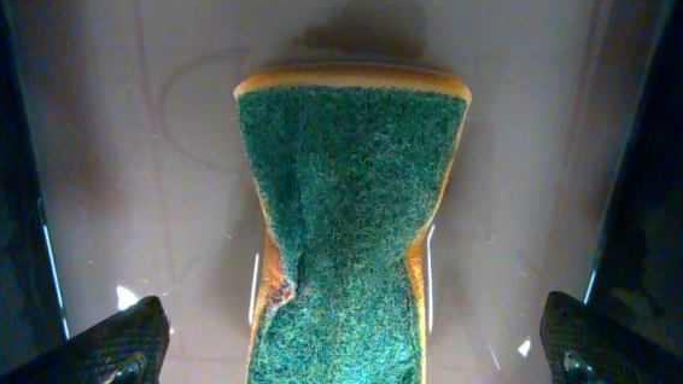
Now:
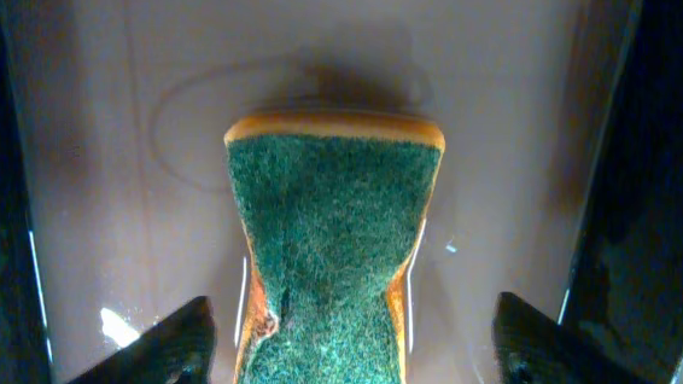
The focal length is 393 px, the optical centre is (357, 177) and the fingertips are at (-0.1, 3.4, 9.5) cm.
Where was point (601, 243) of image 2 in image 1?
[639, 209]
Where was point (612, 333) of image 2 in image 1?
[649, 300]
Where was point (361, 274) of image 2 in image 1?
[381, 236]
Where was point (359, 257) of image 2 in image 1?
[379, 217]
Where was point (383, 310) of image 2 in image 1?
[402, 276]
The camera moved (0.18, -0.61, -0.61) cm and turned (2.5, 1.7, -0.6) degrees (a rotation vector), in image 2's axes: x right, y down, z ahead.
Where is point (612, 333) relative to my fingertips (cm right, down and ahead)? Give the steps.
In image 1: (649, 300)
Lens distortion: small
Without the rotation = (649, 300) rotated by (-2.5, -1.7, 0.6) degrees = (634, 319)
Parallax in x = 634 − 612 = 22 px
Pixels from centre = 634 − 357 = 277 px
Depth = (focal length × move right − pixels from centre × move ahead) ÷ parallax = (393 × 0.18 − 277 × (-0.61)) ÷ 22 = (70.74 − (-168.97)) ÷ 22 = 239.71 ÷ 22 = 10.9 cm
Right of the camera = (x − centre x) × depth ÷ focal length = (612 − 357) × 10.9 ÷ 393 = 7.1 cm
Down from the camera = (y − centre y) × depth ÷ focal length = (333 − 177) × 10.9 ÷ 393 = 4.3 cm
From the fingertips = (right, down, depth) − fingertips = (7.1, 4.3, 10.9) − (-0.1, 3.4, 9.5) = (7.2, 0.9, 1.4) cm
Between the fingers? no
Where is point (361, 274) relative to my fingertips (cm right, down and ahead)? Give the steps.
In image 1: (381, 236)
Lens distortion: small
Without the rotation = (381, 236) rotated by (-2.5, -1.7, 0.6) degrees = (369, 254)
Parallax in y = 254 − 274 = -20 px
Pixels from centre = 254 − 177 = 77 px
Depth = (focal length × move down − pixels from centre × move ahead) ÷ parallax = (393 × (-0.61) − 77 × (-0.61)) ÷ (-20) = (-239.73 − (-46.97)) ÷ (-20) = -192.76 ÷ (-20) = 9.6 cm
Right of the camera = (x − centre x) × depth ÷ focal length = (361 − 357) × 9.6 ÷ 393 = 0.1 cm
Down from the camera = (y − centre y) × depth ÷ focal length = (274 − 177) × 9.6 ÷ 393 = 2.4 cm
From the fingertips = (right, down, depth) − fingertips = (0.1, 2.4, 9.6) − (-0.1, 3.4, 9.5) = (0.2, -1.0, 0.1) cm
Between the fingers? maybe
